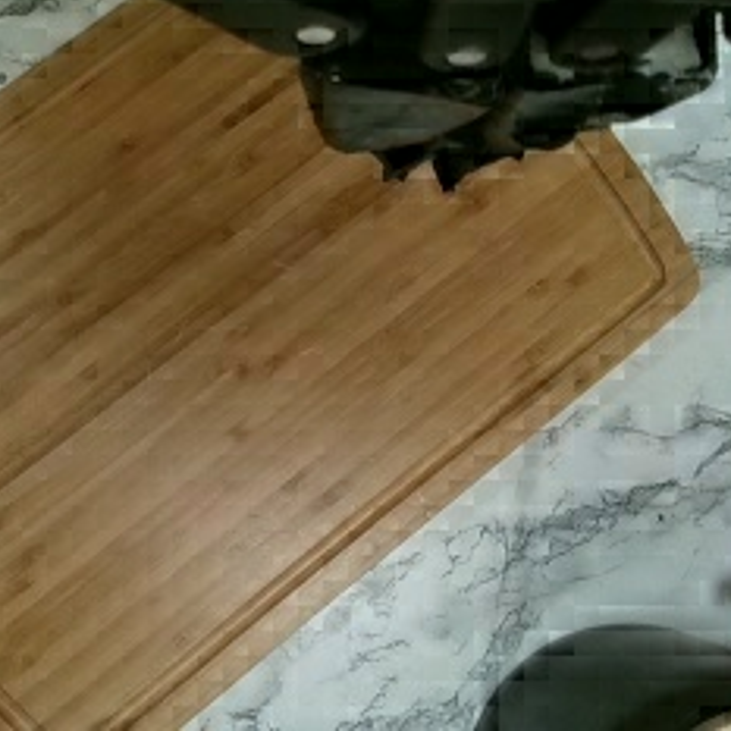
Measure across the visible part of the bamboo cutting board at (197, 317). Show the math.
Physical size ≈ 29.3 cm
Opposite edges: (23, 80), (376, 560)
Apparent size = √((376 − 23)² + (560 − 80)²) = 596 px
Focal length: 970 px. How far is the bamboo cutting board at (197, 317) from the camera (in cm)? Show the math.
Distance from the camera = focal length × physical size ÷ apparent size = 970 × 29.3 ÷ 596 = 47.7 cm
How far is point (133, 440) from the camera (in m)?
0.455
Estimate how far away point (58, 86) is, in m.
0.488
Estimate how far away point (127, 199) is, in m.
0.476
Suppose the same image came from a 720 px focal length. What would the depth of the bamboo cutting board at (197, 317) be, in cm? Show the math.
Distance from the camera = focal length × physical size ÷ apparent size = 720 × 29.3 ÷ 596 = 35.4 cm
